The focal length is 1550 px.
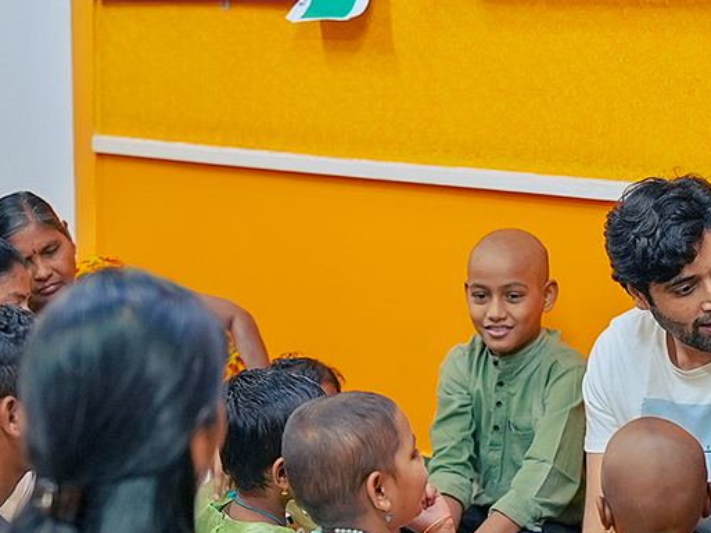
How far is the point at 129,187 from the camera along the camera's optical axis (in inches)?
200

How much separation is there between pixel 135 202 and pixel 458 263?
135 cm

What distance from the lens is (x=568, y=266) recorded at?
13.0ft

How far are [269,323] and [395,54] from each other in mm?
954

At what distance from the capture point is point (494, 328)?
3.53 m

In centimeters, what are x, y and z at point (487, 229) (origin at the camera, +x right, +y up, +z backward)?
(35, 10, -410)

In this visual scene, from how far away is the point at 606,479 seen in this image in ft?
8.05

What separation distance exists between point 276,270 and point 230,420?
1985 mm

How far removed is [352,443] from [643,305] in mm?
1102

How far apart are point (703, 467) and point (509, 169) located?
66.9 inches

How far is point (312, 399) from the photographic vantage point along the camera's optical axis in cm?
258

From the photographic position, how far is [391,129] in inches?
170

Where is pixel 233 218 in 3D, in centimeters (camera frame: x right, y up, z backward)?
(-38, 15, -478)

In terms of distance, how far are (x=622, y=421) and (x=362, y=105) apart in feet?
4.92

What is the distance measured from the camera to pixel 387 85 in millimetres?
4308

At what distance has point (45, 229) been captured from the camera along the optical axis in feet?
12.9

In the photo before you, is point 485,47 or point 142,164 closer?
point 485,47

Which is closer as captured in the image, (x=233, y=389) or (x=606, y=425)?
(x=233, y=389)

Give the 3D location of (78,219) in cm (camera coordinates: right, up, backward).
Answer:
(-93, 16, -521)

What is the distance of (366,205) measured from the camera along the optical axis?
14.4 ft

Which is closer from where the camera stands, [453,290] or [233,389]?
[233,389]

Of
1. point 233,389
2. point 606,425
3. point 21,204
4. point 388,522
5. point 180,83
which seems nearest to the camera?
point 388,522

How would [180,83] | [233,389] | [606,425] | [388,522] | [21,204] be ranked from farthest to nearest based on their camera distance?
[180,83]
[21,204]
[606,425]
[233,389]
[388,522]
